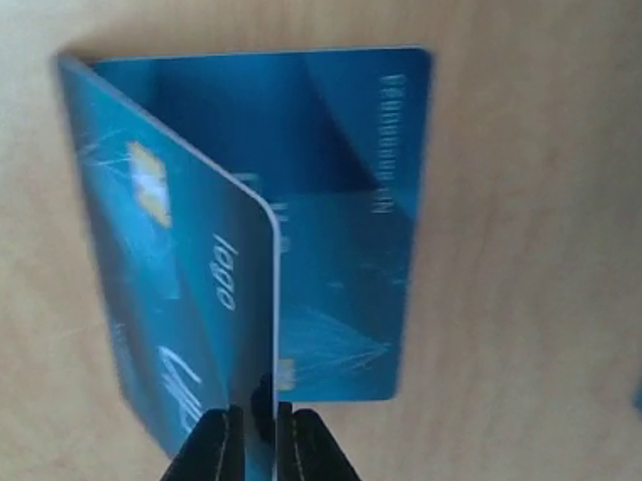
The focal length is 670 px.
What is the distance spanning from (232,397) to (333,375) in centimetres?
5.3

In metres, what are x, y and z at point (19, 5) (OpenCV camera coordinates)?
(-0.044, -0.034, 0.092)

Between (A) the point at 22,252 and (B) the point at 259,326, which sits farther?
(A) the point at 22,252

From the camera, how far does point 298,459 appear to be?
7.6 centimetres

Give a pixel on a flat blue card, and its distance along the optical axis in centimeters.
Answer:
[353, 211], 12.0 centimeters

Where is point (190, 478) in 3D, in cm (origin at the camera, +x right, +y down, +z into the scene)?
(-1.4, 2.5, 7.0)

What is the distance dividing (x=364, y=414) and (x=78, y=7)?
0.110 m

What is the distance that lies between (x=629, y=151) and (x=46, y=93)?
0.097m

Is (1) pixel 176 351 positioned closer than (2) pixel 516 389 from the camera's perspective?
Yes

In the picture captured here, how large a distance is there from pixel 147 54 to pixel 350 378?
0.278 ft

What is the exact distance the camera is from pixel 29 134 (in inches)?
4.15

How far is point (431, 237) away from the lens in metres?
0.125

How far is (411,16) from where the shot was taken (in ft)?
0.321

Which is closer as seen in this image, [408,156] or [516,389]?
[408,156]

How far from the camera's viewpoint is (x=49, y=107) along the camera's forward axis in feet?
0.336

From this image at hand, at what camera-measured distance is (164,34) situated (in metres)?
0.096

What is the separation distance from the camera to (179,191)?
9.0 centimetres

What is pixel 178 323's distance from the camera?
0.106 metres
